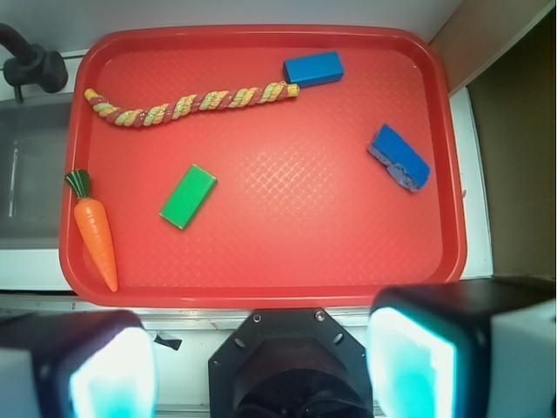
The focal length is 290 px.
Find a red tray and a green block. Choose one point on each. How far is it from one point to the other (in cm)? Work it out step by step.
Red tray: pixel (260, 292), depth ≈ 28.1 cm
Green block: pixel (188, 198), depth ≈ 28.5 cm
Difference in the image plane ≈ 11.7 cm
Depth difference = 28.5 - 28.1 = 0.4 cm
Total distance = √(difference in the image plane² + depth difference²) = √(11.7² + 0.4²) = 11.7 cm
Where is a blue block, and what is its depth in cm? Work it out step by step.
Location: (313, 70)
Edge pixels: (311, 55), (316, 84)
Apparent size = √((316 - 311)² + (84 - 55)²) = 29 px
True size ≈ 3.3 cm
Depth = focal length × true size / apparent size = 290 × 3.3 / 29 = 33.0 cm
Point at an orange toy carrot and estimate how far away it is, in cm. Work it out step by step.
Location: (94, 230)
Edge pixels: (73, 171), (118, 287)
Apparent size = √((118 - 73)² + (287 - 171)²) = 124 px
True size ≈ 12.4 cm
Depth = focal length × true size / apparent size = 290 × 12.4 / 124 = 29.0 cm
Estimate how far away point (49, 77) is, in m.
0.294
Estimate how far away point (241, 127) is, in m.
0.307
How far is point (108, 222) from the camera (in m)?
0.292
